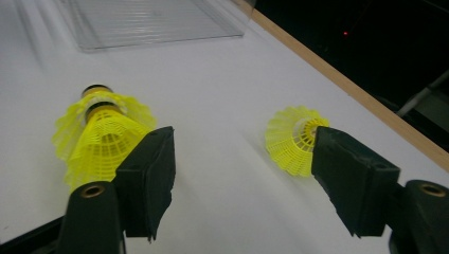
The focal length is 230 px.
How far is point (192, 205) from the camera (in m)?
0.17
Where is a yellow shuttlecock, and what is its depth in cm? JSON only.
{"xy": [294, 122], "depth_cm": 23.6}
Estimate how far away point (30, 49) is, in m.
0.24
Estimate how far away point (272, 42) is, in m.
0.41
